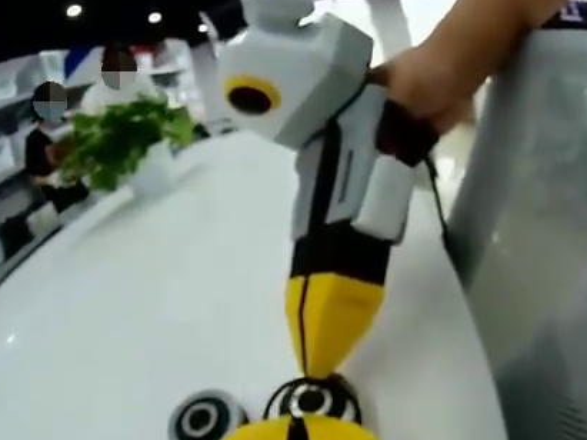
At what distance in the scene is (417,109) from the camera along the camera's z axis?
0.524ft

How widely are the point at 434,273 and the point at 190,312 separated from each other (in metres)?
0.197

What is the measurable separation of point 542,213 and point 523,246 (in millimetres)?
27

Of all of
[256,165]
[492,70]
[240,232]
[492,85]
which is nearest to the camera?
[492,70]

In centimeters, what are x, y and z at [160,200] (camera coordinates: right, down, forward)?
(-31.2, -5.5, 67.3)

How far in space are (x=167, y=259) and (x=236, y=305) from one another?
0.164 m

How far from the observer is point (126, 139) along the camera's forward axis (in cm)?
65.2

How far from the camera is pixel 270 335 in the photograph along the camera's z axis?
0.189m

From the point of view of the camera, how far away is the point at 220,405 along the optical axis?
0.125 m

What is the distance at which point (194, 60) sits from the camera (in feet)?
15.076

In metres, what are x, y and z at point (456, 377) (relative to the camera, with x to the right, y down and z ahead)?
(0.085, 0.077, 0.124)

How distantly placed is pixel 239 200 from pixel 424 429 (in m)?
0.413

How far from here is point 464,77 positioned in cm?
15.7

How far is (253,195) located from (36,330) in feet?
1.292

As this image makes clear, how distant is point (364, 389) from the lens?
0.442ft

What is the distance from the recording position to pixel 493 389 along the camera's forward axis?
109 millimetres

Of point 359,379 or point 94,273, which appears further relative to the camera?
point 94,273

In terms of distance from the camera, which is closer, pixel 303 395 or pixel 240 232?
pixel 303 395

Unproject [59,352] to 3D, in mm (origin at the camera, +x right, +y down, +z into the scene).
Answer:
(-254, 127, 231)

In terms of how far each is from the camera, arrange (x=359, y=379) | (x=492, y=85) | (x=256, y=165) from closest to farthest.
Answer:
(x=359, y=379) < (x=492, y=85) < (x=256, y=165)

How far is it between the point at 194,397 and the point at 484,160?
0.858ft

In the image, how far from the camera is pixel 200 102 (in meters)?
4.438

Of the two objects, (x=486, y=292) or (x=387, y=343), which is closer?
(x=387, y=343)
